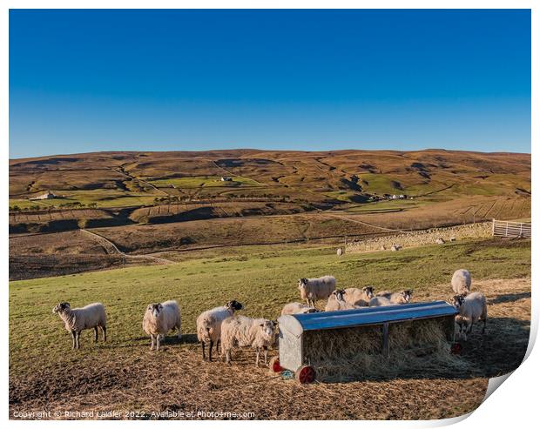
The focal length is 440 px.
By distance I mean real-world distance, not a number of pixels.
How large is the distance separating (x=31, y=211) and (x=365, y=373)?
5071cm

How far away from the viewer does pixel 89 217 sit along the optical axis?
55625 mm

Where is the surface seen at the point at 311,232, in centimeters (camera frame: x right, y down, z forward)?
(505, 223, 5375)

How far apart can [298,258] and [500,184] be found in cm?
4174

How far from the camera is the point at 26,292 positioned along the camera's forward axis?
90.6ft

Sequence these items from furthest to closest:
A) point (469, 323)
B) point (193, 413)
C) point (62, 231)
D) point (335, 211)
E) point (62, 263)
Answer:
point (335, 211)
point (62, 231)
point (62, 263)
point (469, 323)
point (193, 413)

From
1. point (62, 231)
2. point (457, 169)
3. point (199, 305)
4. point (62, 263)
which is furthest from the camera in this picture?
point (457, 169)

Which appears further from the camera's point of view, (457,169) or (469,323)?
(457,169)

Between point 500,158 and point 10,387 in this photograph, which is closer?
point 10,387

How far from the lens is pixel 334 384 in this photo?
1227 centimetres

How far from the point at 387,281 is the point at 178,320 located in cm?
1348

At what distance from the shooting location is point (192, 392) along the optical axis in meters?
12.2

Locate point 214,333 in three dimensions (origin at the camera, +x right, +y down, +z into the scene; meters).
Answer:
(-1.84, 3.96, 14.62)

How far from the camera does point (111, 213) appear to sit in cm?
5859

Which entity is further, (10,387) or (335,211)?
(335,211)

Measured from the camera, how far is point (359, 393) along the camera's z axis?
11.8m

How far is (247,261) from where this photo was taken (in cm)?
3850

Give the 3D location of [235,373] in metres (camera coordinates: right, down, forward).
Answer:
(-1.04, 4.82, 13.33)

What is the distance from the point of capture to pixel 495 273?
2556 cm

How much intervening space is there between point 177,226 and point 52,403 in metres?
43.0

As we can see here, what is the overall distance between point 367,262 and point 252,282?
10002mm

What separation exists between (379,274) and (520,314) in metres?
10.3

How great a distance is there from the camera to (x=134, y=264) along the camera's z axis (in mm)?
42812
